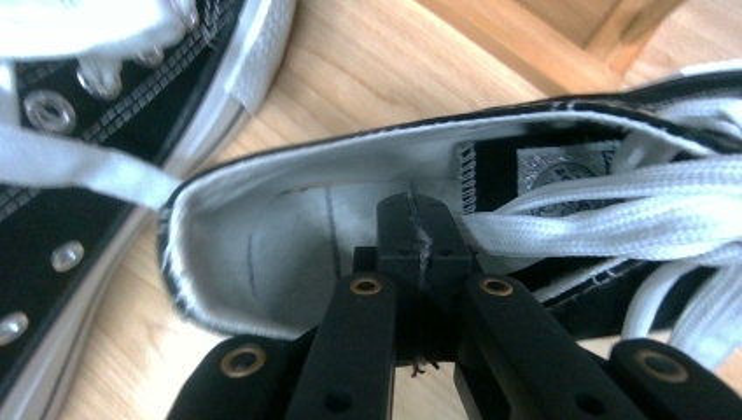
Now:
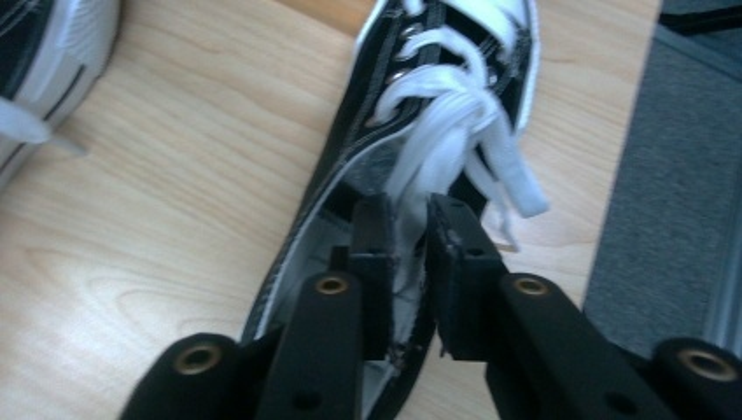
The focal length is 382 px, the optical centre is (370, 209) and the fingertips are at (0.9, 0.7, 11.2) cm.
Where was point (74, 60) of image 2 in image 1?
[236, 102]
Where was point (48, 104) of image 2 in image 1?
[199, 153]
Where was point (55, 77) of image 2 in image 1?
[214, 125]
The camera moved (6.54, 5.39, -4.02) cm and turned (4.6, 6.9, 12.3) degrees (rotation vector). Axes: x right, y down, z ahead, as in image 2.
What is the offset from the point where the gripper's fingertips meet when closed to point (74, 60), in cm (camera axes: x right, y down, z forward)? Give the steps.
In image 1: (236, 102)
Lens distortion: small
Corrected for the turn = (236, 102) rotated by (-4.6, -6.9, -12.3) degrees = (167, 166)
Disparity in y = 166 - 60 = 106 px
Pixels from centre = 166 - 209 = -43 px
Depth = (focal length * move down - pixels from centre * move ahead) / disparity = (382 * 5.39 - (-43) * (-4.02)) / 106 = (2058.98 - 172.86) / 106 = 1886.12 / 106 = 17.8 cm
Right of the camera ~ -14.0 cm
Down from the camera ~ -7.0 cm
Offset = (right, down, depth) - fingertips = (-14.0, -7.0, 17.8) - (0.9, 0.7, 11.2) = (-14.9, -7.7, 6.6) cm
Between the fingers? no
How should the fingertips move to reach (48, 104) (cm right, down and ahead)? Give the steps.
In image 1: (199, 153)
Lens distortion: small
Corrected for the turn = (199, 153) rotated by (-4.6, -6.9, -12.3) degrees = (136, 226)
Disparity in y = 226 - 104 = 122 px
Pixels from centre = 226 - 209 = 17 px
Depth = (focal length * move down - pixels from centre * move ahead) / disparity = (382 * 5.39 - 17 * (-4.02)) / 122 = (2058.98 - (-68.34)) / 122 = 2127.32 / 122 = 17.4 cm
Right of the camera ~ -14.8 cm
Down from the camera ~ -4.9 cm
Offset = (right, down, depth) - fingertips = (-14.8, -4.9, 17.4) - (0.9, 0.7, 11.2) = (-15.7, -5.6, 6.2) cm
Between the fingers? no
